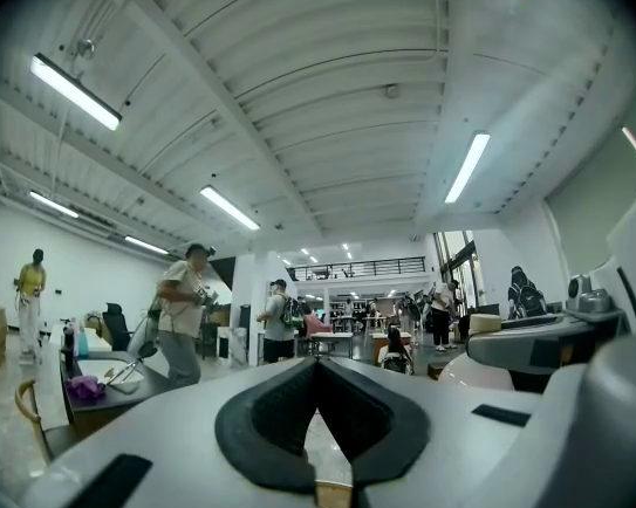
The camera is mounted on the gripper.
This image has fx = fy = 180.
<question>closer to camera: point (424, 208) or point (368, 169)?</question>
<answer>point (368, 169)</answer>
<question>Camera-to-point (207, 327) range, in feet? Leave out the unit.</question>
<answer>11.2</answer>
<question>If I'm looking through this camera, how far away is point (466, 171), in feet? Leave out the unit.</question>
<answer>5.1</answer>
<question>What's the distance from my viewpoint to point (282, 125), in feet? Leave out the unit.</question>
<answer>5.1</answer>
